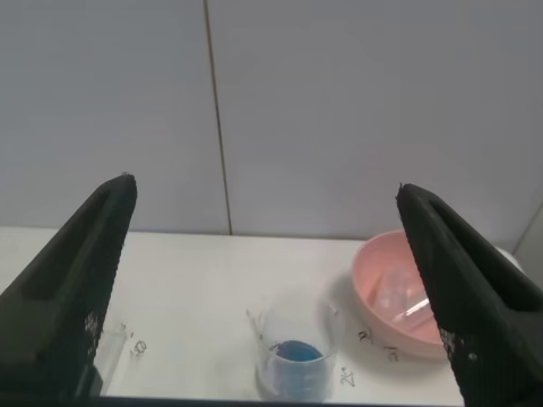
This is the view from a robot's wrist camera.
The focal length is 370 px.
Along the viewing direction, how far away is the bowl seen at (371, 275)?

44.8 cm

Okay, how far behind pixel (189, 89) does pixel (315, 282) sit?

7.1 cm

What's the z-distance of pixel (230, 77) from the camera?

40.1 cm

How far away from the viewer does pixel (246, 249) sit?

52.9 cm

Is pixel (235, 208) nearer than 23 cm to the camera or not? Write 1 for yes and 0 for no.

0

